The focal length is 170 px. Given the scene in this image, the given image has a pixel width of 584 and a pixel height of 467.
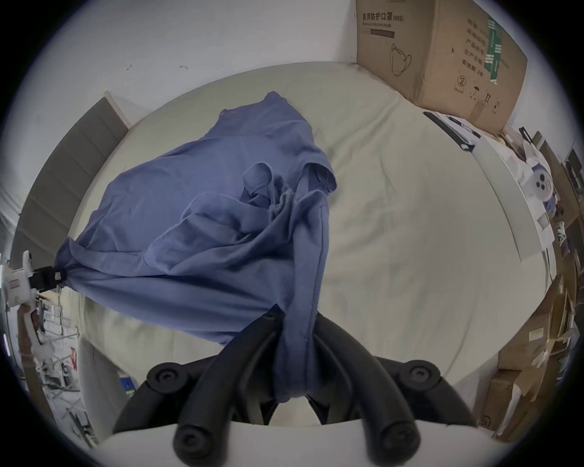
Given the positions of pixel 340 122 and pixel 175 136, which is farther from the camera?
pixel 175 136

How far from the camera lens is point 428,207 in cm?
18.5

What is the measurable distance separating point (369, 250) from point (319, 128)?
228 mm

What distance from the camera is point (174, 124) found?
16.02 inches

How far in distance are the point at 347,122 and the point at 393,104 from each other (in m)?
0.203

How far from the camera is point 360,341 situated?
138 mm

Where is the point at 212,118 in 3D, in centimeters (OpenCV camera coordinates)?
(-20.4, -29.8, 35.3)

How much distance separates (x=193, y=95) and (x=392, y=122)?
0.846 meters

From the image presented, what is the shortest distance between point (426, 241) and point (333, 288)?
13.0 centimetres

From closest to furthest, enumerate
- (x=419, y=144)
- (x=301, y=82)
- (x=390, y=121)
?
(x=419, y=144) → (x=390, y=121) → (x=301, y=82)

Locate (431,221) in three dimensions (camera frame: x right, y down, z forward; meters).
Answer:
(0.182, -0.017, 0.177)

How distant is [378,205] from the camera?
0.636 ft

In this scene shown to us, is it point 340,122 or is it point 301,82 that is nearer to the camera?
point 340,122

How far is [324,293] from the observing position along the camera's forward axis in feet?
0.530

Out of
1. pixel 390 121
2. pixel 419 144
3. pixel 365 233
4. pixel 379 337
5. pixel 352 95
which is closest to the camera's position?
pixel 379 337

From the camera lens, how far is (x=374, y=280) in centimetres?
16.0

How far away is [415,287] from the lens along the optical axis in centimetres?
15.0

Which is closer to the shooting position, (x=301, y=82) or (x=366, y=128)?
(x=366, y=128)

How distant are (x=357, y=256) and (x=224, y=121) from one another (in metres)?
0.382

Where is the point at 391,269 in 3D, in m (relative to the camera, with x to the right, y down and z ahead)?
(0.105, 0.038, 0.162)

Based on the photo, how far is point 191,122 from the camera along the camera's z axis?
37.4 centimetres

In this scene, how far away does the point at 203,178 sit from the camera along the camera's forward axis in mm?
246

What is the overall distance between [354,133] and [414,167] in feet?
0.382
